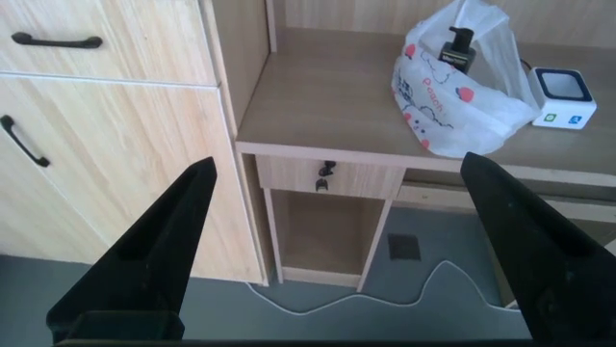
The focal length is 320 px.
Prompt: Tell me the distance from the camera to the spot at (350, 210).
Response: 1063 millimeters

Prompt: For this image, is the camera closer to the spot at (346, 225) or not, when compared with the spot at (400, 117)?
Response: No

Prompt: Checking: how far is the spot at (505, 74) from my camera right now?
Response: 563 millimeters

Prompt: What depth would a depth sensor at the camera report for the spot at (94, 41)?
Response: 418 millimeters

Prompt: What's the z-distance of the spot at (300, 276) from the camera?
Response: 990 millimeters

